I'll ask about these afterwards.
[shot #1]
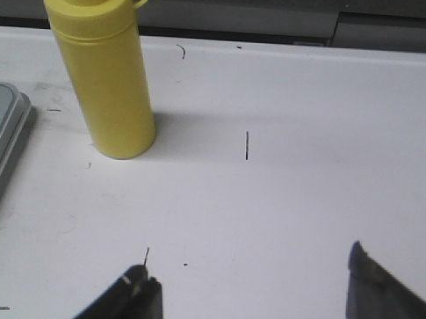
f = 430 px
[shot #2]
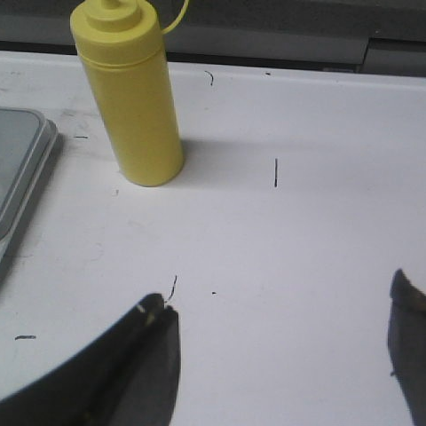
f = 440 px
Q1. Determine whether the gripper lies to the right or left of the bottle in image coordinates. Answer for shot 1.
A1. right

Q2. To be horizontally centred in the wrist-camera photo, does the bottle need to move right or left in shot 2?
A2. right

